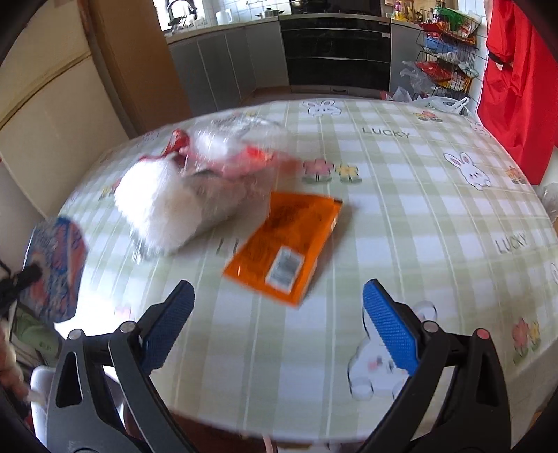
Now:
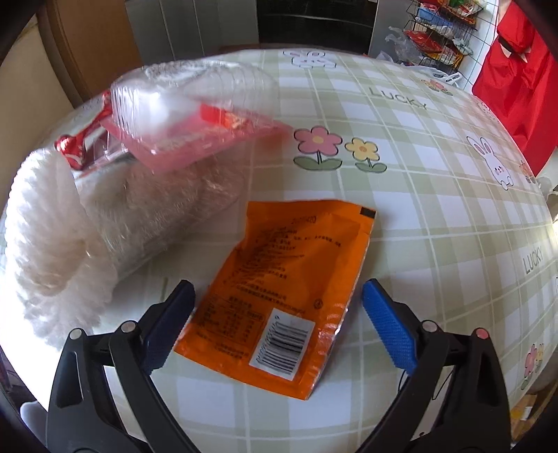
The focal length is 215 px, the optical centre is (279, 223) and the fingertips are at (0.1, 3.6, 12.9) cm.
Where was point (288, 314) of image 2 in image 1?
[289, 249]
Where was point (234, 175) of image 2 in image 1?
[266, 184]
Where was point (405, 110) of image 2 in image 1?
[388, 140]
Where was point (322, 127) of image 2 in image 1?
[322, 158]
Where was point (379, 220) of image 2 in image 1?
[350, 209]
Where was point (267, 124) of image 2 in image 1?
[286, 158]
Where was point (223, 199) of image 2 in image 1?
[259, 197]
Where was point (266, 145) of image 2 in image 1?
[286, 169]
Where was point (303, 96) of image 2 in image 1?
[313, 138]
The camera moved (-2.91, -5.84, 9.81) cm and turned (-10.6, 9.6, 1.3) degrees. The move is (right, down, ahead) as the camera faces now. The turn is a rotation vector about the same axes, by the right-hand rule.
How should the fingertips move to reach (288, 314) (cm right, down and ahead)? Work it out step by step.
In image 1: (289, 249)
Lens distortion: small
With the camera's turn undone = (289, 249) rotated by (10.6, -9.6, -1.3) degrees = (253, 209)
Disparity in y = 209 - 314 = -105 px
Pixels from centre = 209 - 223 = -14 px
Depth = (focal length × move down - pixels from centre × move ahead) / disparity = (215 × (-5.84) - (-14) × 9.81) / (-105) = (-1255.6 - (-137.34)) / (-105) = -1118.26 / (-105) = 10.7 cm
Right of the camera ≈ 0.5 cm
Down from the camera ≈ 4.9 cm
Offset = (right, down, depth) - fingertips = (0.5, 4.9, 10.7) - (0.1, 3.6, 12.9) = (0.4, 1.3, -2.2) cm
Between the fingers? yes
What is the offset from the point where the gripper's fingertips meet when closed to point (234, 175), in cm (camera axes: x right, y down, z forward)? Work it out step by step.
In image 1: (266, 184)
Lens distortion: small
With the camera's turn undone = (266, 184) rotated by (10.6, -9.6, -1.3) degrees = (226, 140)
Disparity in y = 140 - 175 = -35 px
Pixels from centre = 140 - 223 = -83 px
Depth = (focal length × move down - pixels from centre × move ahead) / disparity = (215 × (-5.84) - (-83) × 9.81) / (-35) = (-1255.6 - (-814.23)) / (-35) = -441.37 / (-35) = 12.6 cm
Right of the camera = (x - centre x) × depth / focal length = (234 - 279) × 12.6 / 215 = -2.6 cm
Down from the camera = (y - centre y) × depth / focal length = (175 - 223) × 12.6 / 215 = -2.8 cm
Offset = (right, down, depth) - fingertips = (-2.6, -2.8, 12.6) - (0.1, 3.6, 12.9) = (-2.7, -6.4, -0.3) cm
Between the fingers? no
